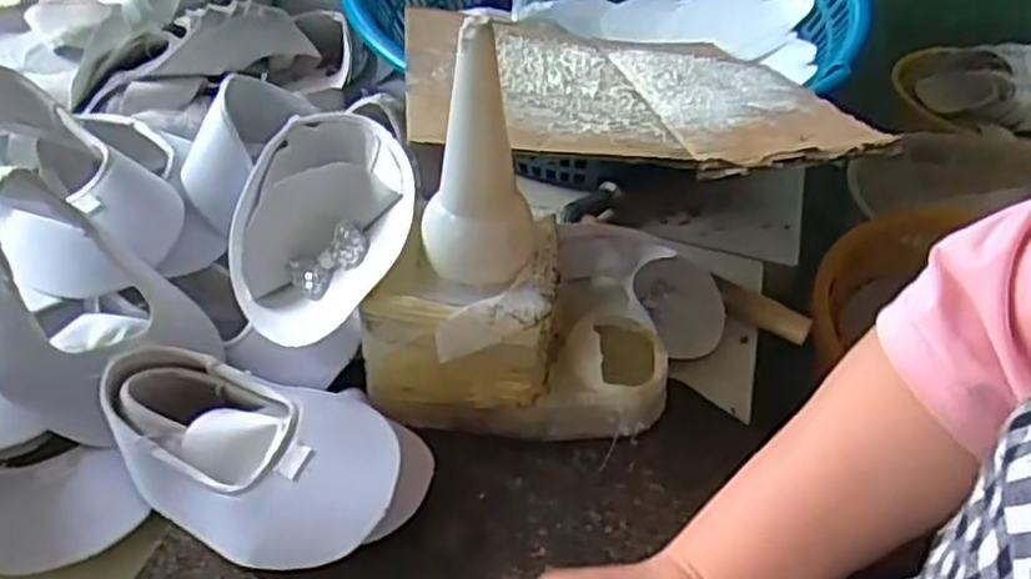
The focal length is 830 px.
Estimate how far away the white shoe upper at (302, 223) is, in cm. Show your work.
Opposite edges: (317, 113), (317, 342)
True size ≈ 15.2 cm
Size in the image = 342 − 113 = 229 px
Distance from the camera = focal length × true size / size in the image = 830 × 15.2 / 229 = 55.1 cm
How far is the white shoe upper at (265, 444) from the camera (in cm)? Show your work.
Opposite edges: (98, 401), (429, 487)
True size ≈ 21.0 cm
Size in the image = √((429 − 98)² + (487 − 401)²) = 342 px
Distance from the camera = focal length × true size / size in the image = 830 × 21.0 / 342 = 51.0 cm
